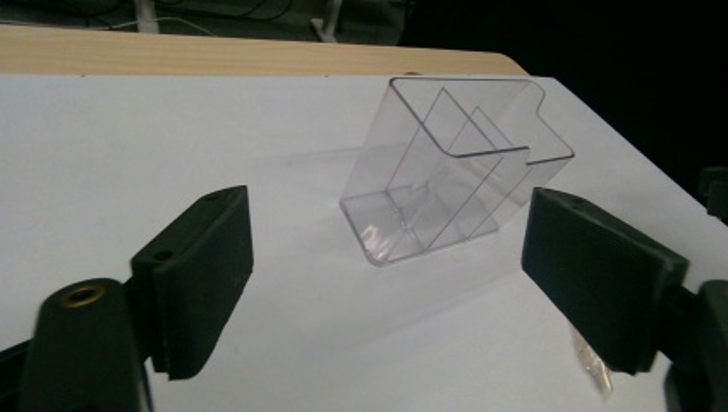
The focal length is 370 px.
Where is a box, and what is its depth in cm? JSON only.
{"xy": [447, 172], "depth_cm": 17.9}
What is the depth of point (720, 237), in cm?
41.8
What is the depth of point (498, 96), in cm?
25.6
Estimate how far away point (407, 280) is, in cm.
24.4
